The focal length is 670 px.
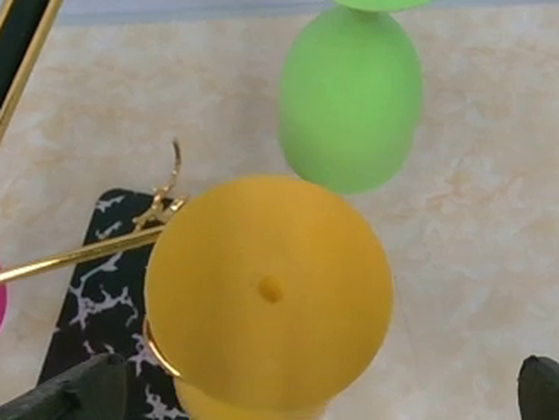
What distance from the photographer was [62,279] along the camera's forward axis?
0.512 meters

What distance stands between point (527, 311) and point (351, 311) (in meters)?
0.319

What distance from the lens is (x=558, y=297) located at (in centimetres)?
47.6

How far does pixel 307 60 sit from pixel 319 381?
0.601ft

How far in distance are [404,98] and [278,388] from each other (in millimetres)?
186

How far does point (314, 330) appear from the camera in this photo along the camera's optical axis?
0.660ft

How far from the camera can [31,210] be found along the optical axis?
1.753 ft

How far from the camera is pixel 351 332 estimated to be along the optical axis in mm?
200

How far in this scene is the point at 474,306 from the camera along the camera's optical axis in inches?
18.87

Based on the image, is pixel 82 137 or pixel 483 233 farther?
pixel 82 137

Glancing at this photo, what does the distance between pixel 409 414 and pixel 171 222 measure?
1.012 ft

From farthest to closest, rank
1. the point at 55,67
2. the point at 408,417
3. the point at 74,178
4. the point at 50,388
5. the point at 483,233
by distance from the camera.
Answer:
the point at 55,67, the point at 74,178, the point at 483,233, the point at 408,417, the point at 50,388

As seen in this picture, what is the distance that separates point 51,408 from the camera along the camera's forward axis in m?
0.111

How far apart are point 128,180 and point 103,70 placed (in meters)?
0.101

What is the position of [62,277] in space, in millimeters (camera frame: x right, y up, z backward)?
(-162, -51, -512)

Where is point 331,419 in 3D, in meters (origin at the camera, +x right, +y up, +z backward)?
(0.037, -0.147, -0.459)

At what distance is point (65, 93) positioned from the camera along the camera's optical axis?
0.569 metres

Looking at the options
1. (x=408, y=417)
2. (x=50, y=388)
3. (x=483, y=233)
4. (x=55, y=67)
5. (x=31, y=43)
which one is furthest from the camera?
(x=55, y=67)

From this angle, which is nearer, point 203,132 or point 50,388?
point 50,388

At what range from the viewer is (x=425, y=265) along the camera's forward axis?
0.493m

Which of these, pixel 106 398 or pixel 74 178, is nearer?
pixel 106 398

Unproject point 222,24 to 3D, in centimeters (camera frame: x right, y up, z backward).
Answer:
(-4.7, 15.4, -58.1)
